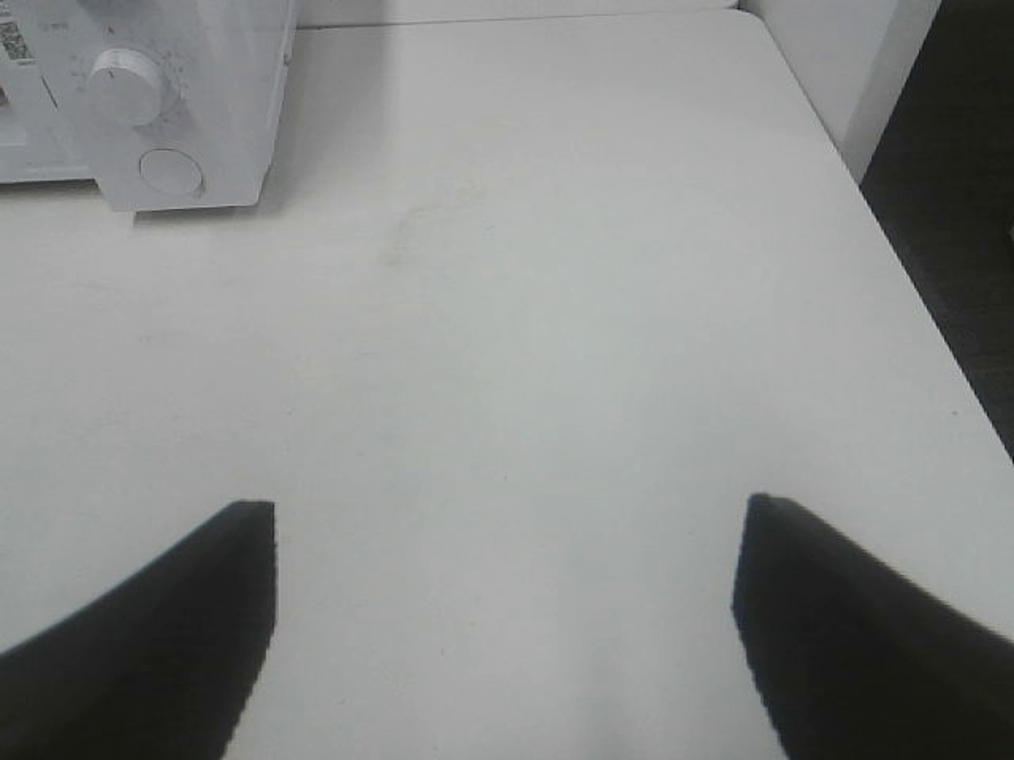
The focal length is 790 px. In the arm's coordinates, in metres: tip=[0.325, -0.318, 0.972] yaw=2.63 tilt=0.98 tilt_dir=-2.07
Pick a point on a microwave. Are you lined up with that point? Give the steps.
Microwave: pixel (222, 81)
Spot straight below the gripper: below the image
Gap right in the image ≈ -0.154 m
Gap up in the image ≈ 0.335 m
Image right, in the arm's axes = (cos(yaw), sin(yaw)) = (cos(2.63), sin(2.63)) = (-0.872, 0.490)
Image up, in the arm's axes = (-sin(yaw), cos(yaw)) = (-0.490, -0.872)
Move = gap right × image right + gap up × image up = -0.154 × (-0.872, 0.490) + 0.335 × (-0.490, -0.872) = (-0.030, -0.368) m
New position = tip + move = (0.325, -0.318) + (-0.030, -0.368) = (0.295, -0.686) m
Distance to move = √((-0.030)² + (-0.368)²) = 0.369 m
Lined up (within 0.02 m)? 0.369 ≥ 0.02, so no
